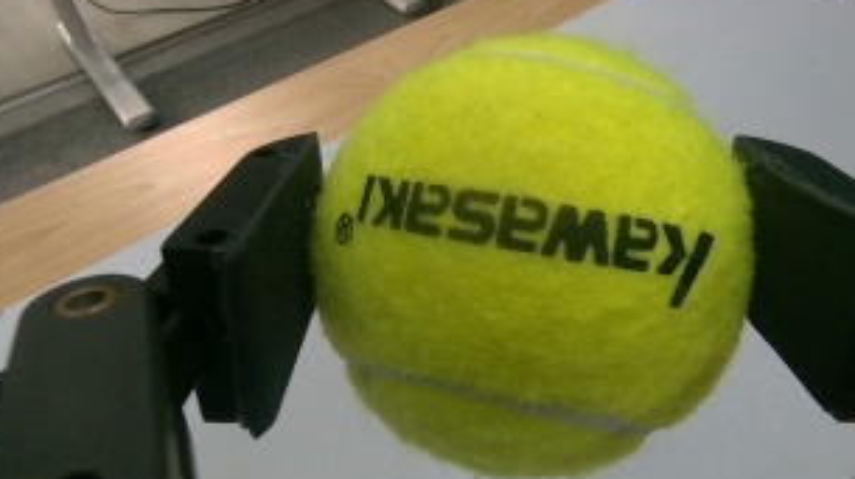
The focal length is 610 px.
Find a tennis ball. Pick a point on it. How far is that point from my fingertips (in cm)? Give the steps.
Where the fingertips would meet: at (511, 203), depth ≈ 10.8 cm
Tennis ball: at (531, 236), depth ≈ 8.1 cm
Ahead = object depth - fingertip depth = 8.1 - 10.8 = -2.7 cm
Right of the fingertips ≈ 0.1 cm
Down from the fingertips ≈ 0.6 cm
Distance = √(ahead² + right² + down²) = √((-2.7)² + 0.1² + 0.6²) = 2.8 cm
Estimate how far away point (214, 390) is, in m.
0.081
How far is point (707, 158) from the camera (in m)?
0.089
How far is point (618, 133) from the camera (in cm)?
8.4
